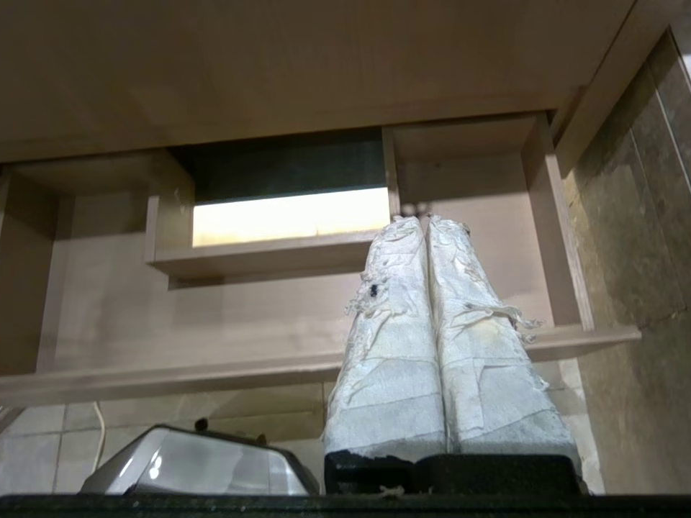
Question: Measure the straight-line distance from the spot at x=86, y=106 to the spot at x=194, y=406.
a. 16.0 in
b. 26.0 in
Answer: b

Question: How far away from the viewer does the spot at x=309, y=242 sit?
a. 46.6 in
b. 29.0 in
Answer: b

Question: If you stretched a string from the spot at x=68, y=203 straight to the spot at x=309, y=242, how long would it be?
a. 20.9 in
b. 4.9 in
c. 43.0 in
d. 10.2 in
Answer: a

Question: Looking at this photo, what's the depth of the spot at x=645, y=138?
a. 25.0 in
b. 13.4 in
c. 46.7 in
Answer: a

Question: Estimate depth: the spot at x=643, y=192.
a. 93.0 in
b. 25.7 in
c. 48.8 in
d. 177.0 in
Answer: b

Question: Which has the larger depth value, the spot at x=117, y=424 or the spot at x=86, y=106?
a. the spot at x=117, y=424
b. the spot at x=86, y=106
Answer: a

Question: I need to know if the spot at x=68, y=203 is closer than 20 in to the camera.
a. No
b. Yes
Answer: a

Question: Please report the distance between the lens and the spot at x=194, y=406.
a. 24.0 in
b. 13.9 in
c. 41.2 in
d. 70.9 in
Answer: c

